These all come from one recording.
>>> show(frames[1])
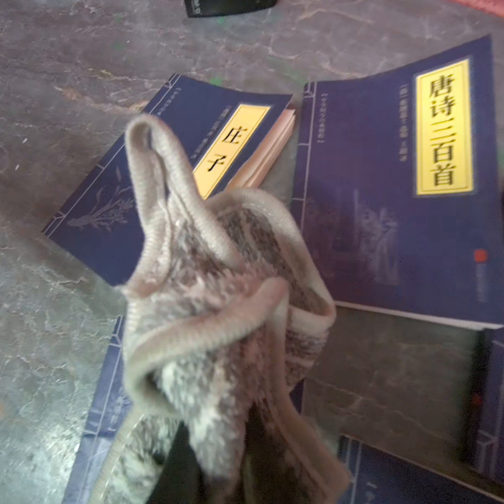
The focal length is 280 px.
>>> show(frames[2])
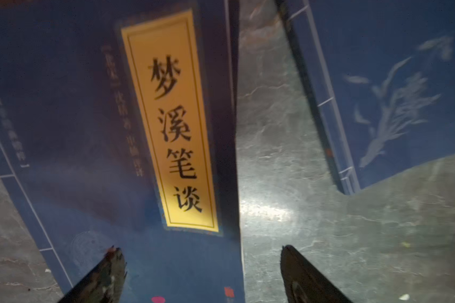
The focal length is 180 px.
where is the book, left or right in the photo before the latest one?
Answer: right
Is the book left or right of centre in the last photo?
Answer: left
